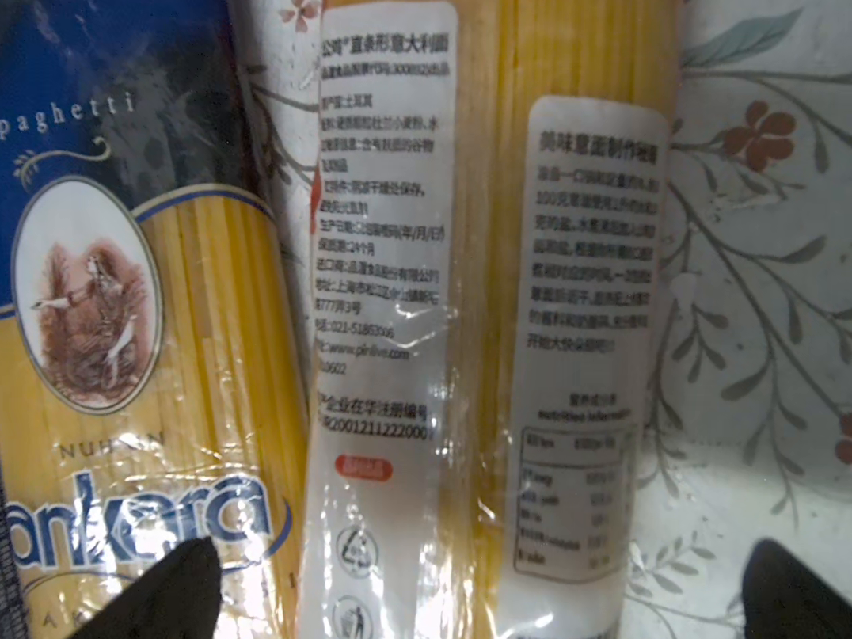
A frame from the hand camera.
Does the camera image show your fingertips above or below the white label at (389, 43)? Below.
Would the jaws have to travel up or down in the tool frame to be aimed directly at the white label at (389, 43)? Up.
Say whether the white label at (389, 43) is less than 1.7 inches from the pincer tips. Nope.
